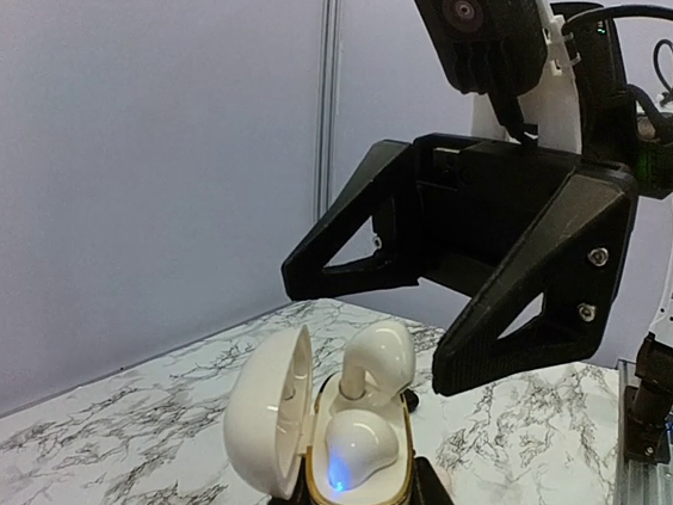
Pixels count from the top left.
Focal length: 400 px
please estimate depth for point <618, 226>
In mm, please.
102 mm
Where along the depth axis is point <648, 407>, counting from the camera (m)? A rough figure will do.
0.41 m
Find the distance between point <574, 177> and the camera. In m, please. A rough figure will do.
0.11 m
